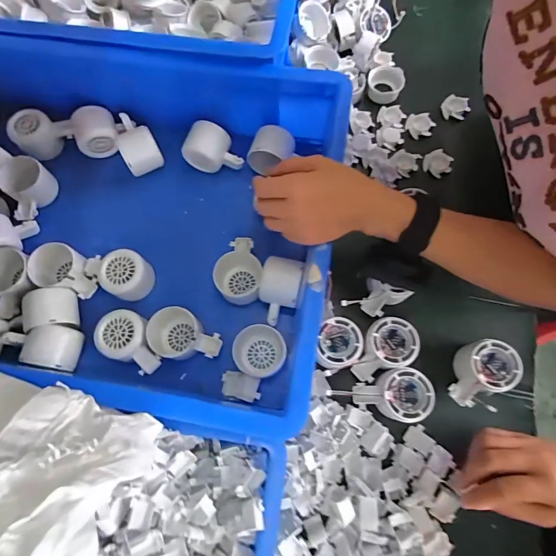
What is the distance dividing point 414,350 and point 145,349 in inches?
12.30

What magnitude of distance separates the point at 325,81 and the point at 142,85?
0.792 feet

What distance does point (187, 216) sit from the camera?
529 millimetres

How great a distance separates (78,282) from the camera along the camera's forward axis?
47.2cm

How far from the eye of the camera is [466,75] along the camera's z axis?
0.587m

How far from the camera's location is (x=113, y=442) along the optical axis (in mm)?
275

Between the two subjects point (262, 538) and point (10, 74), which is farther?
point (10, 74)

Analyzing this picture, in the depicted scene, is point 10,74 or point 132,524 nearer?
point 132,524

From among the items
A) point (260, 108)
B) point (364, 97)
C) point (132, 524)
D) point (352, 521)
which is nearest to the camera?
point (132, 524)

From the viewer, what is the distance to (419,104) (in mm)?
586

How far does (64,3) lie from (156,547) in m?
0.680

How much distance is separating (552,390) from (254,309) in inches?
43.49

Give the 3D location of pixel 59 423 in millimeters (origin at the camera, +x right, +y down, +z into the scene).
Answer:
(-167, 111, 286)

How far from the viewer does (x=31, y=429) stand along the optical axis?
27.5cm

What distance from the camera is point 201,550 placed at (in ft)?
1.195

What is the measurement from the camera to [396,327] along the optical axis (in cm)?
44.0

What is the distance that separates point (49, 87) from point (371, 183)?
18.78 inches

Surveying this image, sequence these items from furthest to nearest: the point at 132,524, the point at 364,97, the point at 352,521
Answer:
the point at 364,97, the point at 352,521, the point at 132,524

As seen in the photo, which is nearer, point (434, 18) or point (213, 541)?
point (213, 541)

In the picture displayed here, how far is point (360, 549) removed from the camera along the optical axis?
392 mm

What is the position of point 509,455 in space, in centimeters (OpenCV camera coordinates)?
(22.6, 17.3, 36.6)

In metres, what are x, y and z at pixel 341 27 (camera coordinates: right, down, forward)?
(0.099, -0.390, 0.585)

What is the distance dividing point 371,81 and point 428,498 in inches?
22.67
